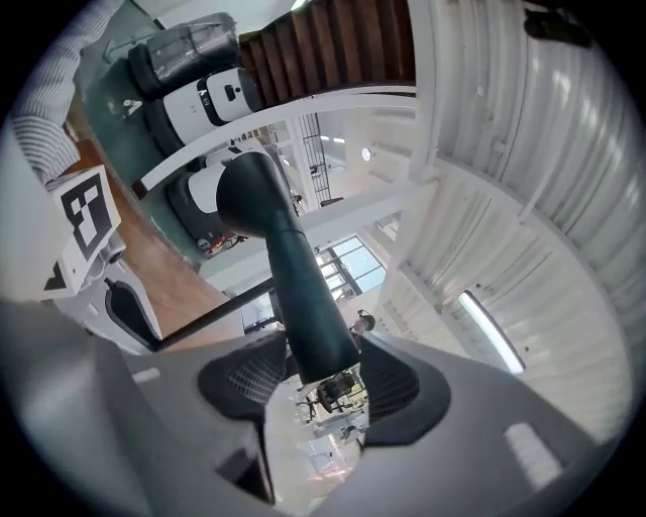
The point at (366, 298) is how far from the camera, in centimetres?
644.0
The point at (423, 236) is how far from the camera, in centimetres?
205.5
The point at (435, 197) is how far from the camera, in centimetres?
157.6
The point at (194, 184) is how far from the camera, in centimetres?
97.6
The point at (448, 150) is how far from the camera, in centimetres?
111.7
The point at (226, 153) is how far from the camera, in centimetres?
146.7
